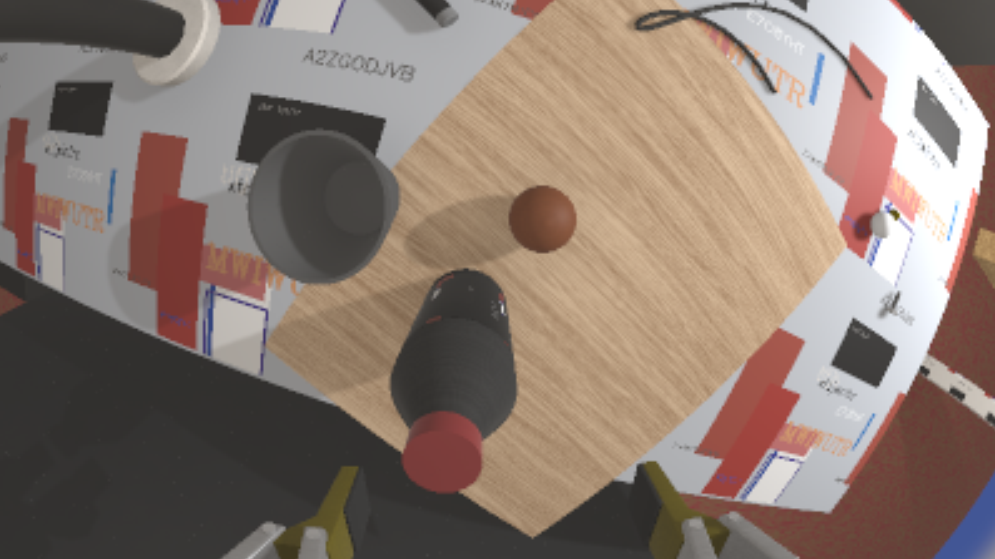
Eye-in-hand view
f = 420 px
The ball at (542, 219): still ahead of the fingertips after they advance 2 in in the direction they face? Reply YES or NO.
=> YES
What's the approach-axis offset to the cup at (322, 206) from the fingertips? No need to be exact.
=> 18 cm
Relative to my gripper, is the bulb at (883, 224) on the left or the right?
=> right
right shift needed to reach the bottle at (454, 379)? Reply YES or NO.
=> NO
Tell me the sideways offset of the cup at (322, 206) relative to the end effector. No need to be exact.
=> left 12 cm
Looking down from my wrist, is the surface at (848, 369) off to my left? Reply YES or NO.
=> NO
